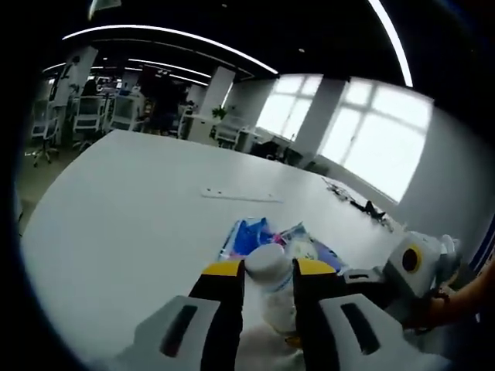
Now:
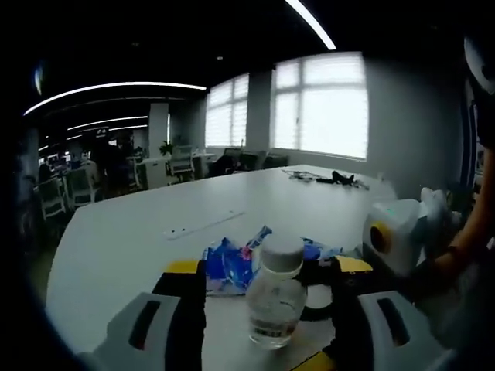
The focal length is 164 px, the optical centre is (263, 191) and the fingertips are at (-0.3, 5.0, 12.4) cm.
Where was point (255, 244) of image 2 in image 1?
[287, 237]
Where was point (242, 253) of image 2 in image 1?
[273, 240]
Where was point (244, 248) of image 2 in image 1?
[276, 235]
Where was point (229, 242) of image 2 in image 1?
[266, 223]
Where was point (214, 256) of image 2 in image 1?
[247, 230]
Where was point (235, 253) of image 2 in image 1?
[267, 236]
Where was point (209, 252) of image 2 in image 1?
[241, 224]
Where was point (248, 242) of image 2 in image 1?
[282, 231]
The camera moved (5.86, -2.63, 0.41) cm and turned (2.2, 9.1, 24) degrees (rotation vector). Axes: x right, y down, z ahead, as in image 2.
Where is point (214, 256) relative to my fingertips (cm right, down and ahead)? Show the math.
In image 1: (247, 230)
Lens distortion: too large to triangulate
Depth ≈ 31.8 cm
Right of the camera ≈ -10.5 cm
Down from the camera ≈ 13.8 cm
From the fingertips = (right, down, depth) - fingertips = (-10.5, 13.8, 31.8) - (-0.3, 5.0, 12.4) = (-10.2, 8.8, 19.4) cm
Would closing now pinch that exact spot? no
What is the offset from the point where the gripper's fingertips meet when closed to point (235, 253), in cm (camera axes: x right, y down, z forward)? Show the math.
In image 1: (267, 236)
Lens distortion: too large to triangulate
Depth ≈ 33.6 cm
Right of the camera ≈ -6.2 cm
Down from the camera ≈ 13.5 cm
From the fingertips = (right, down, depth) - fingertips = (-6.2, 13.5, 33.6) - (-0.3, 5.0, 12.4) = (-5.9, 8.5, 21.2) cm
Would closing now pinch that exact spot? no
